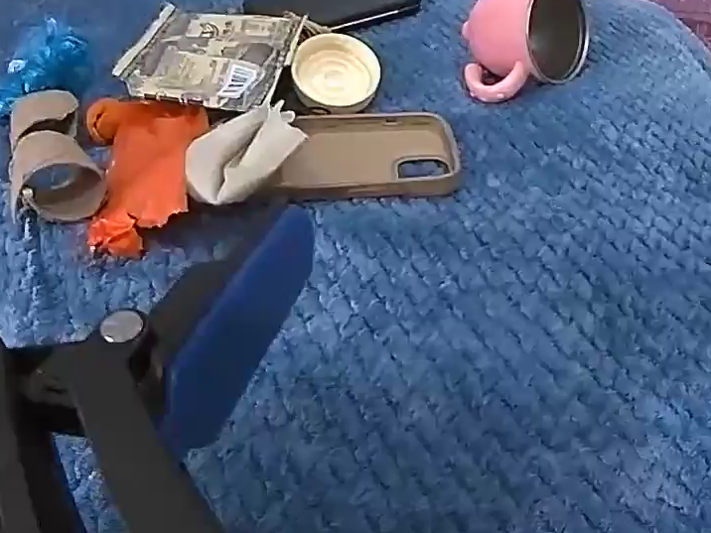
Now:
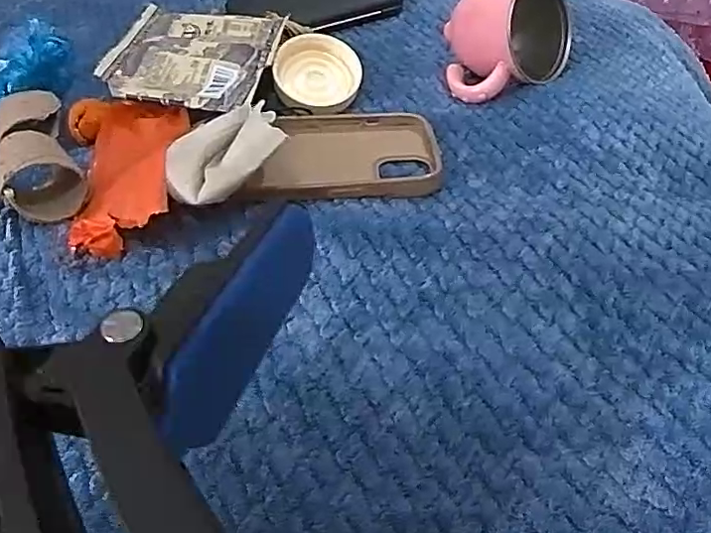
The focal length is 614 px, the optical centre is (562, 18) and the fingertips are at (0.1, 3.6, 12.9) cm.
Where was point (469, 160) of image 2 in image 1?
[487, 159]
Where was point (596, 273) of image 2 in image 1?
[614, 273]
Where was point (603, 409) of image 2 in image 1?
[620, 408]
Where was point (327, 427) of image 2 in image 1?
[346, 425]
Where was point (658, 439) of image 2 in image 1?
[675, 437]
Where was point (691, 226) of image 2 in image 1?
[708, 226]
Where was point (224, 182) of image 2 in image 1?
[244, 182]
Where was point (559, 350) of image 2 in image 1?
[577, 350]
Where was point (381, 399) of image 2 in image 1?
[400, 397]
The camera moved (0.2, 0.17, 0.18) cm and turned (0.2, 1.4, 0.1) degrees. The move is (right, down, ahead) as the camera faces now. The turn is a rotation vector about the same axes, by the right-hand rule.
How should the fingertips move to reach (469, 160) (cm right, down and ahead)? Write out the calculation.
In image 1: (487, 159)
Lens distortion: small
Without the rotation = (487, 159) rotated by (-0.2, -1.4, -0.1) degrees = (472, 162)
Disparity in x = 472 - 469 = 3 px, too small to triangulate
Depth ~ 35.6 cm
Right of the camera ~ -5.6 cm
Down from the camera ~ 8.4 cm
Offset = (right, down, depth) - fingertips = (-5.6, 8.4, 35.6) - (0.1, 3.6, 12.9) = (-5.7, 4.8, 22.7) cm
Between the fingers? no
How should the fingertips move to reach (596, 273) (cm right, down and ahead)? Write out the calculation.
In image 1: (614, 273)
Lens distortion: too large to triangulate
Depth ~ 26.5 cm
Right of the camera ~ 1.5 cm
Down from the camera ~ 11.7 cm
Offset = (right, down, depth) - fingertips = (1.5, 11.7, 26.5) - (0.1, 3.6, 12.9) = (1.4, 8.1, 13.6) cm
Between the fingers? no
